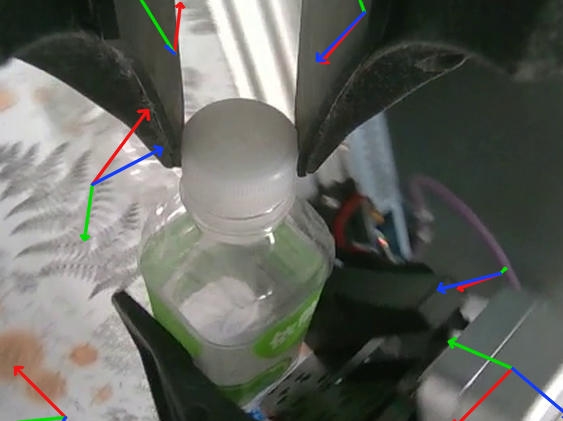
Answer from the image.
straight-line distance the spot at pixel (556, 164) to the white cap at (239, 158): 664 mm
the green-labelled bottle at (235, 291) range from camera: 171 mm
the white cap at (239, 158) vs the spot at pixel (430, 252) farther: The spot at pixel (430, 252)
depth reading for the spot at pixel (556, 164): 697 mm
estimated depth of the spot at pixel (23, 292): 378 mm
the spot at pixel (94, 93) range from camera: 88 mm
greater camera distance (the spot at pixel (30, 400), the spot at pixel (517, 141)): The spot at pixel (517, 141)
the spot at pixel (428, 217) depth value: 597 mm
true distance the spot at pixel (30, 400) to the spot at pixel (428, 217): 436 mm
